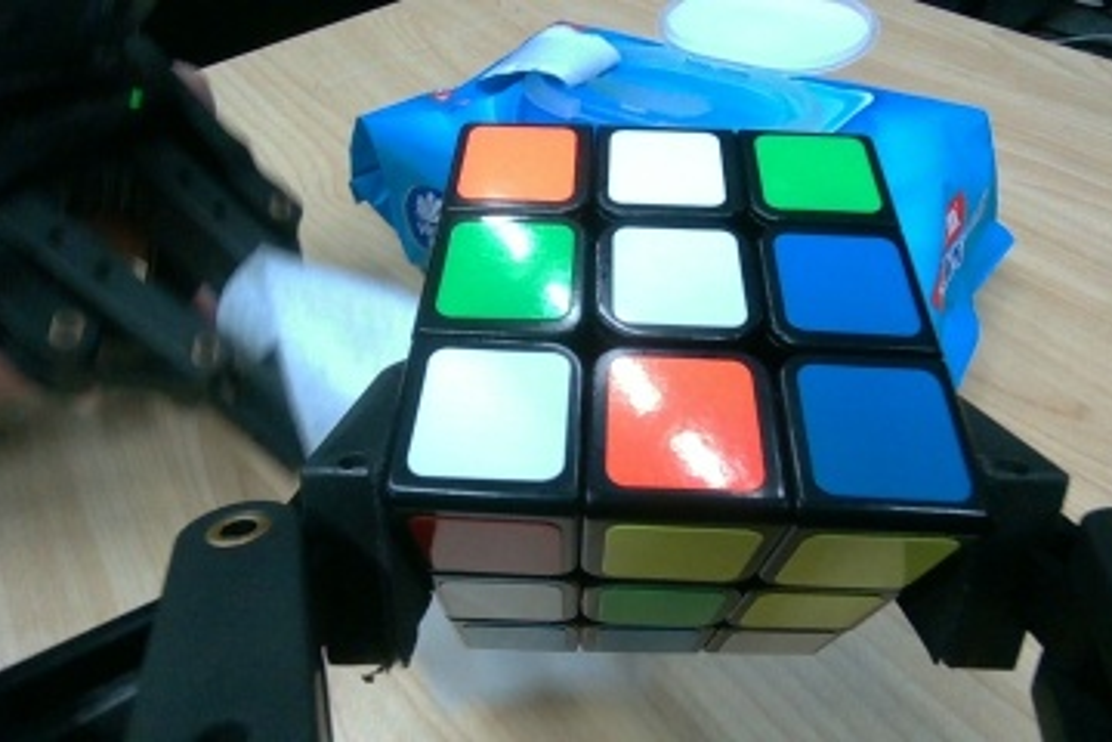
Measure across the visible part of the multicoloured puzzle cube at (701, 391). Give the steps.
True size ~ 4.9 cm
Edge pixels: (405, 384), (954, 398)
Size in pixels = sqrt((954 - 405)**2 + (398 - 384)**2) = 549 px
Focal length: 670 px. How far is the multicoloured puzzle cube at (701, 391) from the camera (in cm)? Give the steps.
Depth = focal length * true size / size in pixels = 670 * 4.9 / 549 = 6.0 cm
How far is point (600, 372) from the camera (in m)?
0.061
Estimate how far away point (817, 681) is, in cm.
17.0
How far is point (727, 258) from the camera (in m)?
0.069
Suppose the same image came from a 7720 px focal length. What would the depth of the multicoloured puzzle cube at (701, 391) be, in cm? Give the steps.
Depth = focal length * true size / size in pixels = 7720 * 4.9 / 549 = 68.9 cm
